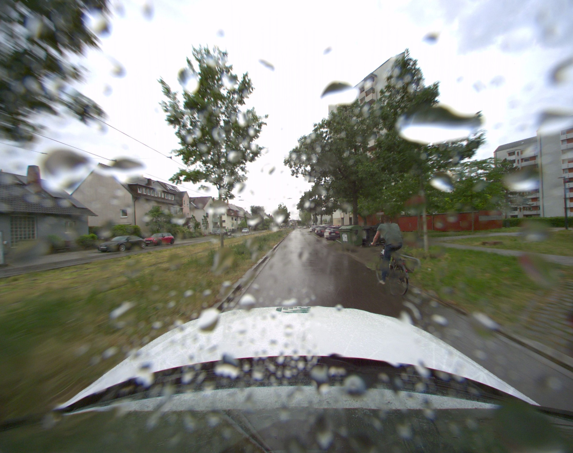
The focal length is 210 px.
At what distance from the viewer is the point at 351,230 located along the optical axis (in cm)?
1271

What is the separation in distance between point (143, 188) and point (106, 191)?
4.75m

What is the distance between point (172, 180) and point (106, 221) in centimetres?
3417

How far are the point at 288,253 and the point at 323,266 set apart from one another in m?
4.52

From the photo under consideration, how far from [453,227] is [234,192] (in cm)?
2832

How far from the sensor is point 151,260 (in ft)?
38.2

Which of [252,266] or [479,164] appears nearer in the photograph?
[252,266]

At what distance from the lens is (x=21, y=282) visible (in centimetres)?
746

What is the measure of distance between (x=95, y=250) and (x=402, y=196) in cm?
2877

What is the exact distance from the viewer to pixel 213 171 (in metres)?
7.76

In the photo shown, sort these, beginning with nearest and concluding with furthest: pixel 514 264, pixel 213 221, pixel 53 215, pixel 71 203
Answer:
1. pixel 514 264
2. pixel 53 215
3. pixel 71 203
4. pixel 213 221

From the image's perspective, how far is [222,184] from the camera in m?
7.59

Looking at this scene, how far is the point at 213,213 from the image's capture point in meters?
65.7

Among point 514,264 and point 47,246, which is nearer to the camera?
point 514,264

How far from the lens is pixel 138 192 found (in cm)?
3449

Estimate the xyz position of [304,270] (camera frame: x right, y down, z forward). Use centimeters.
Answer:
(47, 153, 741)

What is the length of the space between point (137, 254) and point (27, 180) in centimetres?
2065

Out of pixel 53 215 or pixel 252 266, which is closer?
pixel 252 266

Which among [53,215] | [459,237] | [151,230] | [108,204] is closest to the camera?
[459,237]

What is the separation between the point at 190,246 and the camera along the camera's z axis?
2079 cm

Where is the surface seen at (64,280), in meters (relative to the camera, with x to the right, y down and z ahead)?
(-7.74, 1.86, 7.36)

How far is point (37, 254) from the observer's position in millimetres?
16297

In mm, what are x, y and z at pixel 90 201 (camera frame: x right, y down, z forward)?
(-30168, -3576, 32315)
